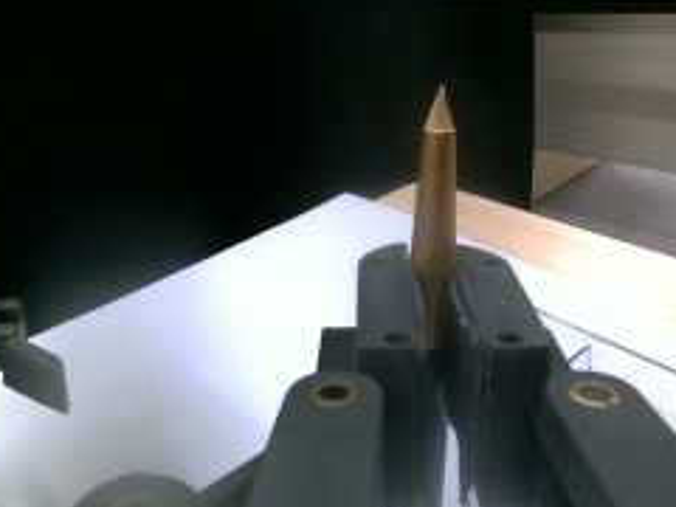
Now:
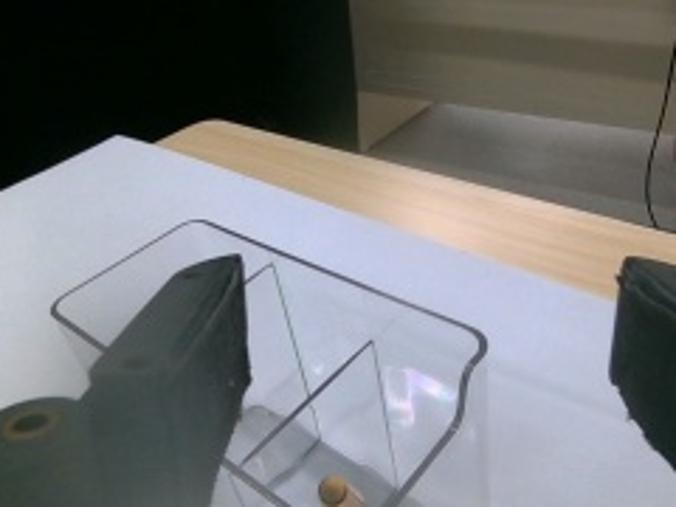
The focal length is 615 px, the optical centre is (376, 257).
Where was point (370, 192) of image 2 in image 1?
[593, 264]
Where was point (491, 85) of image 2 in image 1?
[673, 148]
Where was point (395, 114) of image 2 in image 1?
[563, 171]
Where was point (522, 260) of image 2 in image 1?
out of view
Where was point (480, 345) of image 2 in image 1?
out of view
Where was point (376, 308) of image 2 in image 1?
out of view
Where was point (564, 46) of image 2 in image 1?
out of view
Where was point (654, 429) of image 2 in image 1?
on the gripper
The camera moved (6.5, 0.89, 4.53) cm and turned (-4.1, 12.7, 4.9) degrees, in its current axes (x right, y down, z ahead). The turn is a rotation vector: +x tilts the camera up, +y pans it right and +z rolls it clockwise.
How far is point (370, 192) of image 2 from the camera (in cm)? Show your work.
Same point in image 1: (593, 264)
Lens distortion: small
Without the rotation = (593, 264) rotated by (4.1, -12.7, -4.9) degrees = (447, 209)
Disparity in x = 447 - 370 = 77 px
Pixels from centre = 447 - 376 = 71 px
Depth = (focal length · move right - pixels from centre · move ahead) / disparity = (615 · 6.5 - 71 · 4.53) / 77 = (3997.5 - 321.63) / 77 = 3675.87 / 77 = 47.7 cm
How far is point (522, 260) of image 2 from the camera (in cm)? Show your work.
Same point in image 1: out of view, so can't triangulate
Depth ≈ 37.6 cm
